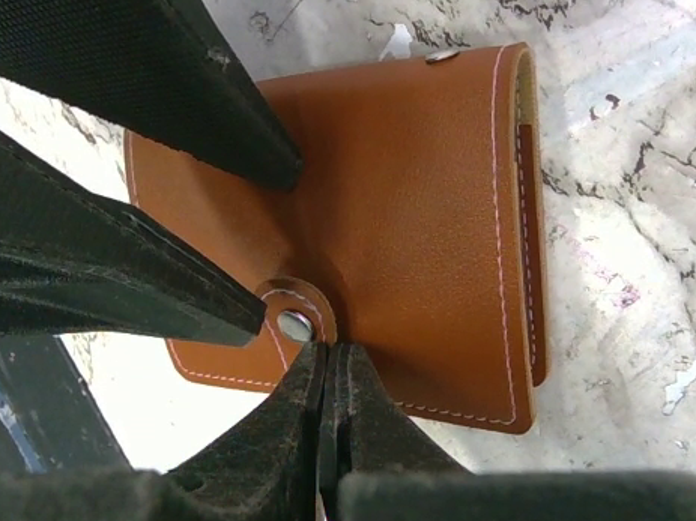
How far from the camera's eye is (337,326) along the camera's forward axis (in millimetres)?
149

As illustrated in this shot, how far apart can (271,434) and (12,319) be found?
0.06 m

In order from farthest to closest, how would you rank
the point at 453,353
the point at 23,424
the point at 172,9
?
the point at 23,424 → the point at 453,353 → the point at 172,9

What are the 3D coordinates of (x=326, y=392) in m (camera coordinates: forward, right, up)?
(0.114, -0.004, -0.023)

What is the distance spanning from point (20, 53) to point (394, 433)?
9.9 centimetres

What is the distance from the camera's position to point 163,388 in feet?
0.73

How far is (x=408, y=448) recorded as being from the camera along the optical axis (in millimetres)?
85

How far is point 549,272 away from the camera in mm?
137

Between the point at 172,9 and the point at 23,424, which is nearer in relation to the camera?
the point at 172,9

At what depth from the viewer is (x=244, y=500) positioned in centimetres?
6.5

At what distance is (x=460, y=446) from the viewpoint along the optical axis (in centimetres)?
16.2

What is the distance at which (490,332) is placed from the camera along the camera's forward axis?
0.13 meters

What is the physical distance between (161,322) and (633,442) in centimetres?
10.1

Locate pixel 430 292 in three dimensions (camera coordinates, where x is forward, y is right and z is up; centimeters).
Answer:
(13.4, 1.7, -0.7)

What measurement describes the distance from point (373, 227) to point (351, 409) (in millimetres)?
48

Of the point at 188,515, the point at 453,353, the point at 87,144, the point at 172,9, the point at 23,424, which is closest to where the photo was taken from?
the point at 188,515

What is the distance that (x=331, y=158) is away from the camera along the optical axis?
0.14 metres

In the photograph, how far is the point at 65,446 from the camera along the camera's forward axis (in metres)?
0.27

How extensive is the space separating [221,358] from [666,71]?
0.403ft

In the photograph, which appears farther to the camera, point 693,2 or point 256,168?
point 256,168

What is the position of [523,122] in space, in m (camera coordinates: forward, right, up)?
(0.127, 0.034, 0.027)

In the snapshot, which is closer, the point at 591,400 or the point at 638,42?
the point at 638,42
